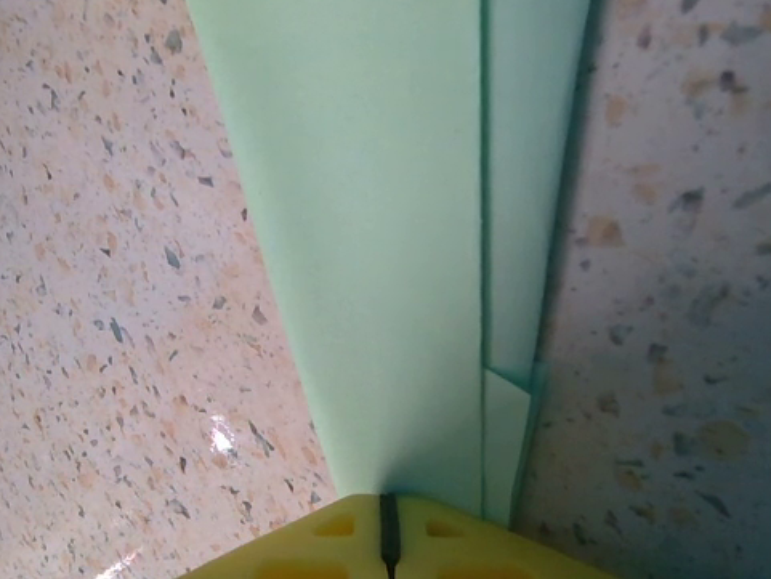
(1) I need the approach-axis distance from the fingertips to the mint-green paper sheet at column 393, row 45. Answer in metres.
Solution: 0.009
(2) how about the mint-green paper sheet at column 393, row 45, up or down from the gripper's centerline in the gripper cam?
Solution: up
